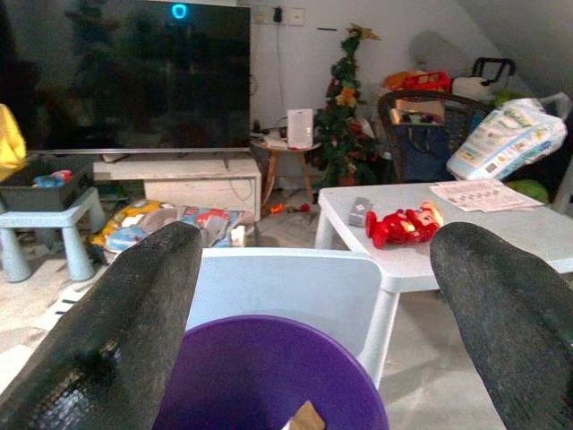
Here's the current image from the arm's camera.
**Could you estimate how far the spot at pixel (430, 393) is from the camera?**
Looking through the camera, the spot at pixel (430, 393) is about 1060 millimetres away.

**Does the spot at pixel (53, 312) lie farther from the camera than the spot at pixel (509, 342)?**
Yes

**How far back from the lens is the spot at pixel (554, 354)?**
Seen from the camera, the spot at pixel (554, 354) lies at a depth of 62 millimetres.

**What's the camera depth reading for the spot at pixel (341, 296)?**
The camera is separated from the spot at pixel (341, 296) by 583 millimetres.

